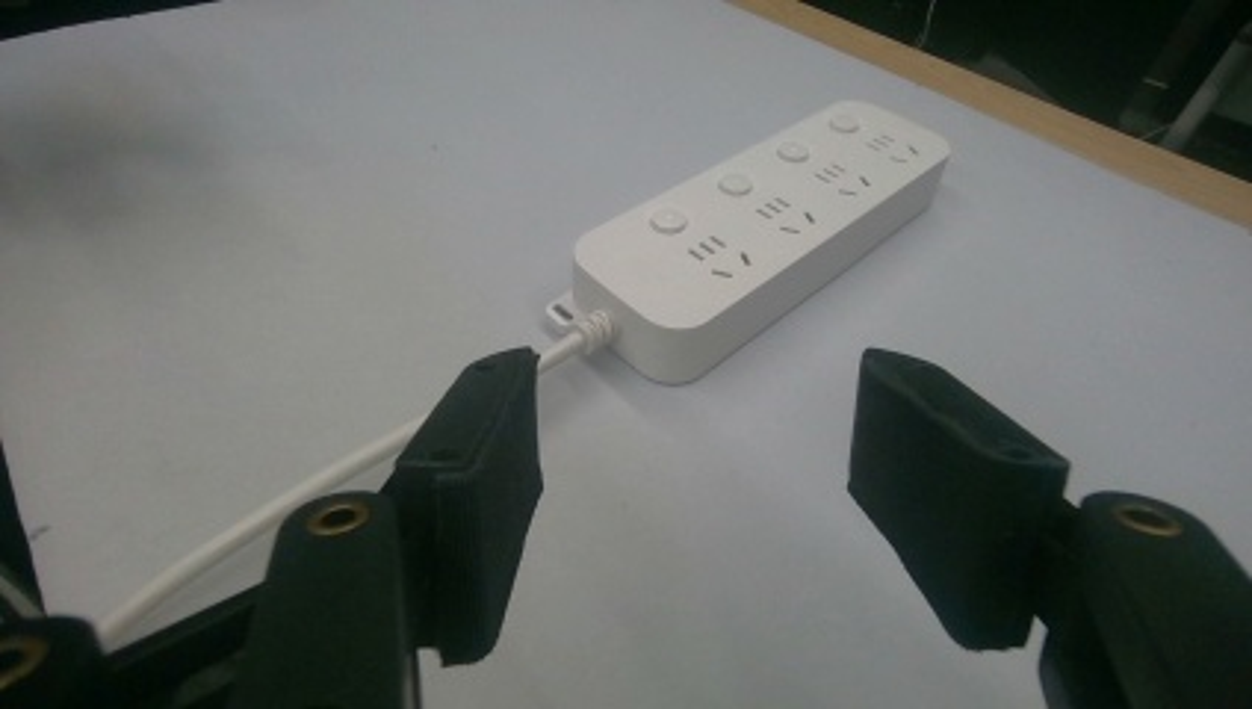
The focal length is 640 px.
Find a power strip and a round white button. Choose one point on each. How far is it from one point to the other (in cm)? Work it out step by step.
Power strip: at (710, 258), depth: about 25.2 cm
Round white button: at (665, 220), depth: about 26.5 cm
Offset across the image: about 2.4 cm
Depth offset = 26.5 - 25.2 = 1.3 cm
Total distance = sqrt(offset across the image^2 + depth offset^2) = sqrt(2.4^2 + 1.3^2) = 2.7 cm
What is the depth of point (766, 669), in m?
0.182
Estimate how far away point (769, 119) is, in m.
0.390
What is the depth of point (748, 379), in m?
0.254
